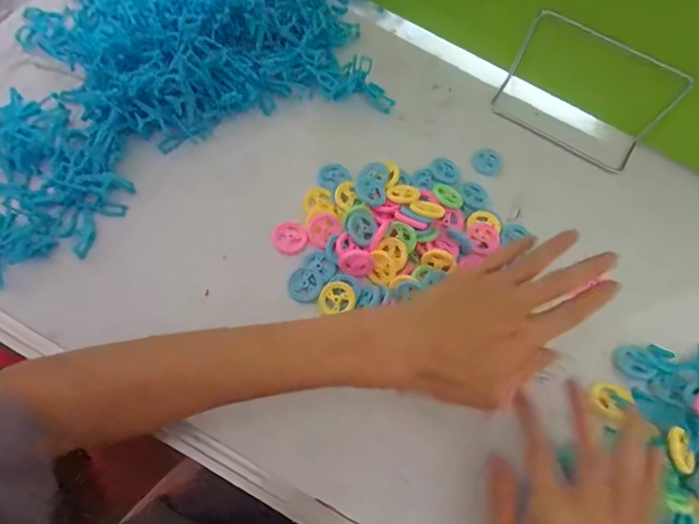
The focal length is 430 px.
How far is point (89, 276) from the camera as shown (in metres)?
0.385

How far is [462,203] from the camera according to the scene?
0.388 meters

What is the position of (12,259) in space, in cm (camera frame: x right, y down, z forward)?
(-27.2, -0.2, 34.9)

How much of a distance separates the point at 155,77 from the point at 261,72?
0.308 ft

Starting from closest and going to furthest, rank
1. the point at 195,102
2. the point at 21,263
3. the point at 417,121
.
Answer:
the point at 21,263
the point at 195,102
the point at 417,121

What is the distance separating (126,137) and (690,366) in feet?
1.682

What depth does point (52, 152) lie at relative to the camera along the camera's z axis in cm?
37.2

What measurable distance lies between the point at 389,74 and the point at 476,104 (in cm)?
9.7

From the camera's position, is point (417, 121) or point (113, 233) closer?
point (113, 233)

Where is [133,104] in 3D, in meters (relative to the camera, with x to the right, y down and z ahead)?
(-0.189, -0.138, 0.377)

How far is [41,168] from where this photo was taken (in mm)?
376

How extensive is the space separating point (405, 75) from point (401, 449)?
1.197 feet

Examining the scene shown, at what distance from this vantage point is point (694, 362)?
13.29 inches

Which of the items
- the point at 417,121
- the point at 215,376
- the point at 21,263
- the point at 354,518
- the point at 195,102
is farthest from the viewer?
the point at 417,121

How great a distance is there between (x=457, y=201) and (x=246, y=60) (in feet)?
0.783

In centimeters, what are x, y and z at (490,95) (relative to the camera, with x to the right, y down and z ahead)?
(15.0, -17.7, 45.1)

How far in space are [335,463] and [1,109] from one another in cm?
43.6

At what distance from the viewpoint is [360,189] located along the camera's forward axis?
0.373 meters

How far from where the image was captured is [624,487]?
25.1 centimetres

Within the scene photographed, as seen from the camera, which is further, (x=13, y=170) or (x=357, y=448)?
(x=13, y=170)

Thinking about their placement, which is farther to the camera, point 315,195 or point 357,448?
point 315,195

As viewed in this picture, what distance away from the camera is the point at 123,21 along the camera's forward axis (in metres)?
0.400

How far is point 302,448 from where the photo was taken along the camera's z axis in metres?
0.308
